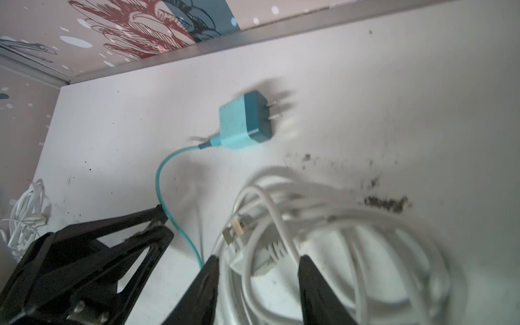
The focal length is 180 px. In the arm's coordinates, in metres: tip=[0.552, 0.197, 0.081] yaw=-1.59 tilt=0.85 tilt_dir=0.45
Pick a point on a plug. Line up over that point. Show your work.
Plug: at (246, 129)
Where the gripper would land: (287, 247)
Offset right in the picture ≈ -0.029 m
Offset up in the picture ≈ 0.090 m
Picture right, in the arm's axes = (cos(yaw), sin(yaw)) = (cos(-1.59), sin(-1.59)) = (-0.019, -1.000)
Picture up, in the arm's axes = (-sin(yaw), cos(yaw)) = (1.000, -0.019)
Move = offset right · picture right + offset up · picture up = -0.029 · (-0.019, -1.000) + 0.090 · (1.000, -0.019) = (0.091, 0.027) m
Target = tip + move = (0.552, 0.197) + (0.091, 0.027) = (0.643, 0.224) m
Distance to move = √(0.091² + 0.027²) = 0.095 m
Lined up before moving (within 0.02 m)? 0.095 ≥ 0.02, so no
